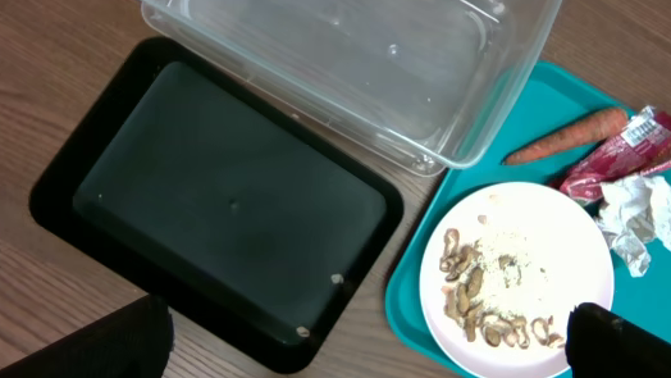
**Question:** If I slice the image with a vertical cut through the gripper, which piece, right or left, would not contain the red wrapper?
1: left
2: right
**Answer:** 1

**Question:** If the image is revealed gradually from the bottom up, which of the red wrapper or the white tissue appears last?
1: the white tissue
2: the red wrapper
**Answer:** 2

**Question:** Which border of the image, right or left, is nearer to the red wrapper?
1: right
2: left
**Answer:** 1

